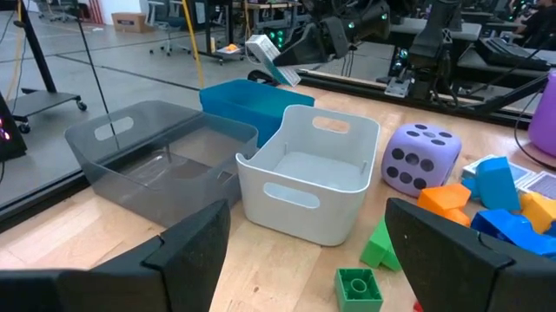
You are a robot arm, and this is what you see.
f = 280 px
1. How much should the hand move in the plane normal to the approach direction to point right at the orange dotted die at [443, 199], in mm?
183 to the right; 104 down
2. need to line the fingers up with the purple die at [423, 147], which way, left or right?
right
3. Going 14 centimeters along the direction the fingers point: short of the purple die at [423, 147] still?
Yes
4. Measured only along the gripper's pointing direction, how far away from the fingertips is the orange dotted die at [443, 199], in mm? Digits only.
200
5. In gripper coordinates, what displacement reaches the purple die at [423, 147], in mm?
166 to the right; 50 down; 235 forward
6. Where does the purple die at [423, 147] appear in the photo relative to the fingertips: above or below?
Above
